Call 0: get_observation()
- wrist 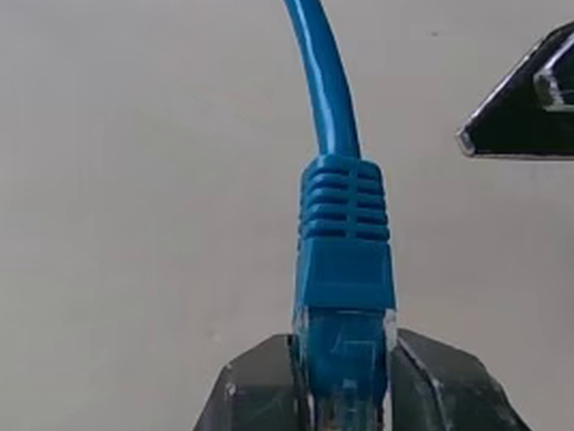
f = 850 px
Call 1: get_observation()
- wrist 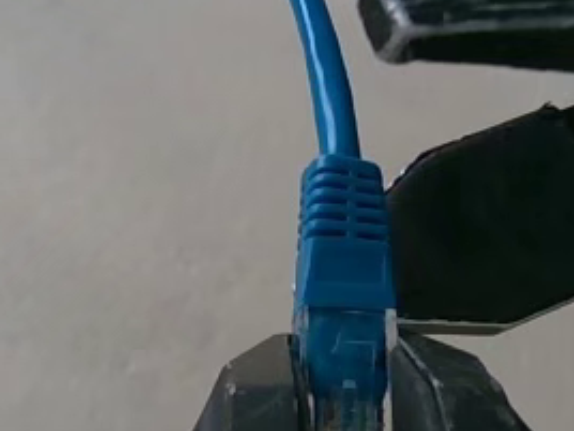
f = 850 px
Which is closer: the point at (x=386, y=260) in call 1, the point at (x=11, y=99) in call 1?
The point at (x=386, y=260) in call 1.

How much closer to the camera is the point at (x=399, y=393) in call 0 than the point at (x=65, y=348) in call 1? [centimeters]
7.0 centimetres.

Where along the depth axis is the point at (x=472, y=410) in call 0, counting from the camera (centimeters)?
7.5 centimetres.

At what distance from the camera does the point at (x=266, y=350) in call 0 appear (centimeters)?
9.1 centimetres.

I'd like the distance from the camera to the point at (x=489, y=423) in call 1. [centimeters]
7.4 centimetres.

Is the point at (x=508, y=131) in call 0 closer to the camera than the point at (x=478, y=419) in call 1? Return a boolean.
False

